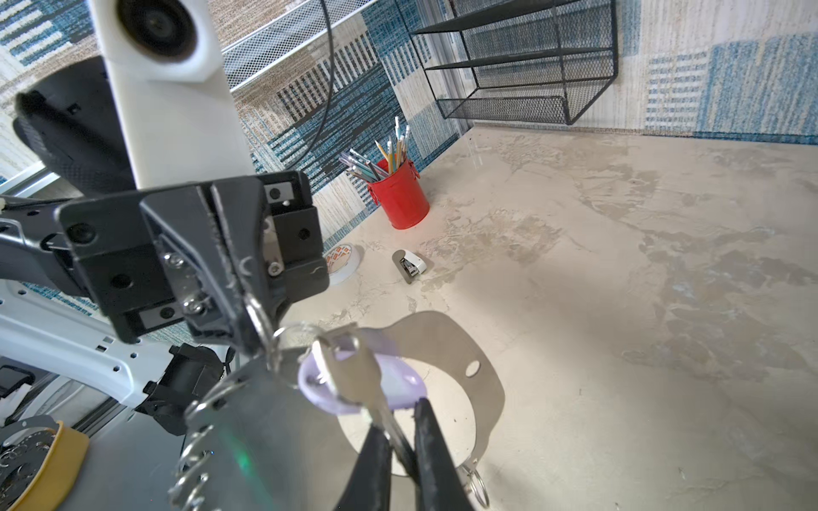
> Along the tool's pointing axis, how far past the tip is the small stapler located at (410, 265)?
(A) 36.5 centimetres
(B) 19.7 centimetres
(A) 36.5 centimetres
> Please report the left/right offset of the small stapler located at (410, 265) from the gripper.
right by 0.6 centimetres
